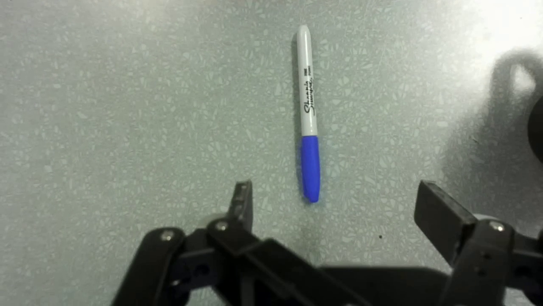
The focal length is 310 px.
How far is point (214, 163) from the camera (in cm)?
26.6
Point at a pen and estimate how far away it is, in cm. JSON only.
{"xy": [308, 119], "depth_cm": 25.1}
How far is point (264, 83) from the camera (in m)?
0.258
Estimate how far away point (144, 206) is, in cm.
27.5
